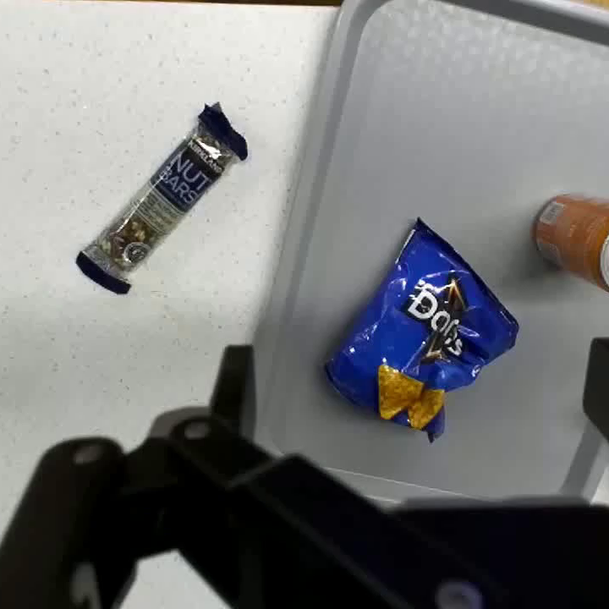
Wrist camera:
Q1. Is the chip bag at 432,328 wider than 53 mm across?
A1. yes

Q2. If the gray tray at 500,102 is your reference, is the chip bag at 432,328 up or down in this image?
A2. down

Q3. Which lateral direction should the gray tray at 500,102 be displaced in so that it is horizontally centred in the frame, the camera remaining stationary?
A3. left

Q4. Give the horizontal direction the chip bag at 432,328 has to move in to be centred in the image.
A4. left

